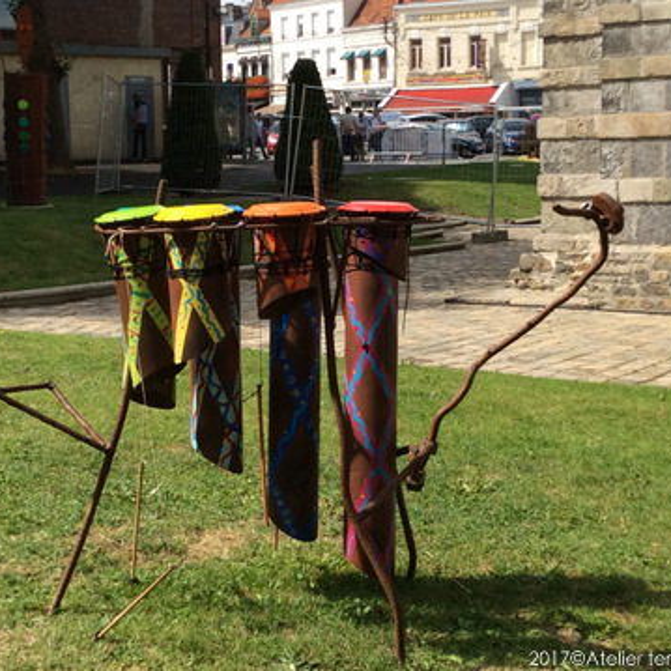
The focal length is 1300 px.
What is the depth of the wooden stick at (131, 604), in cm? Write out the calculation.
Edges: (94, 640), (174, 565)
True size ≈ 37.6 cm
Size in the image = √((174 − 94)² + (640 − 565)²) = 110 px
Distance from the camera = focal length × true size / size in the image = 1300 × 37.6 / 110 = 444.4 cm
